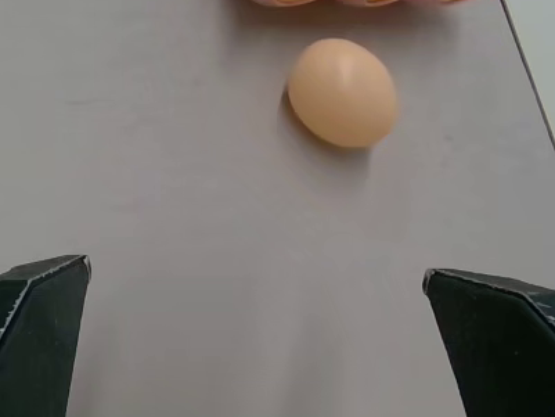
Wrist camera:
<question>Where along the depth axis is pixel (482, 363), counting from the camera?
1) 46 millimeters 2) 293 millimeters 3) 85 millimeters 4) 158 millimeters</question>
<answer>3)</answer>
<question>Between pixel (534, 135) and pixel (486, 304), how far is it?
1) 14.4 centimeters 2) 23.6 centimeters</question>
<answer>2)</answer>
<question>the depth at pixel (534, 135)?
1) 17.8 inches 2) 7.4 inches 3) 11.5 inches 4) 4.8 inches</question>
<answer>3)</answer>
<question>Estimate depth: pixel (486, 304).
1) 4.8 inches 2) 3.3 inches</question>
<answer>2)</answer>
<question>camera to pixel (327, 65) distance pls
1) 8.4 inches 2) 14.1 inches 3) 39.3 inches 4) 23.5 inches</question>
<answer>1)</answer>
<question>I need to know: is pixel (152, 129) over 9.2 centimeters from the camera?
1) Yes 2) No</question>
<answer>1)</answer>
